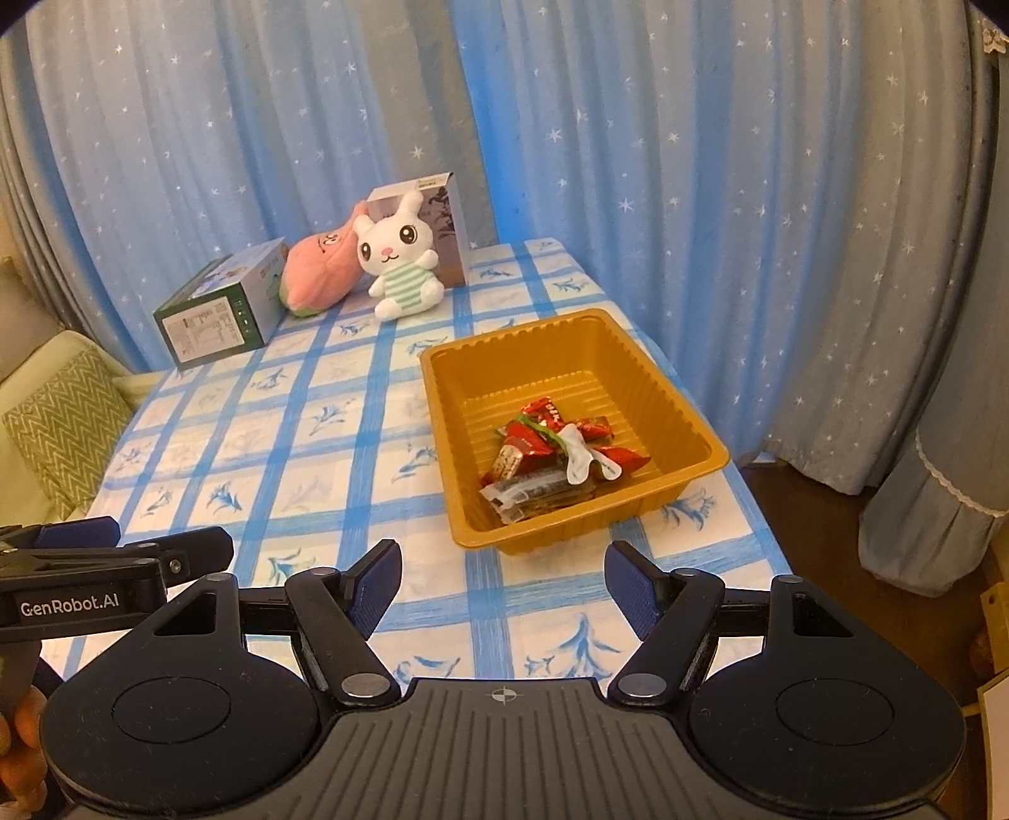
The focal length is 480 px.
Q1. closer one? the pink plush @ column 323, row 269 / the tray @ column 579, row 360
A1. the tray

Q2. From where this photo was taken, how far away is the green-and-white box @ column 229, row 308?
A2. 67.2 centimeters

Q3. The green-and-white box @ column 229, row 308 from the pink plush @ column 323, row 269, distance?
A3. 17.5 centimeters

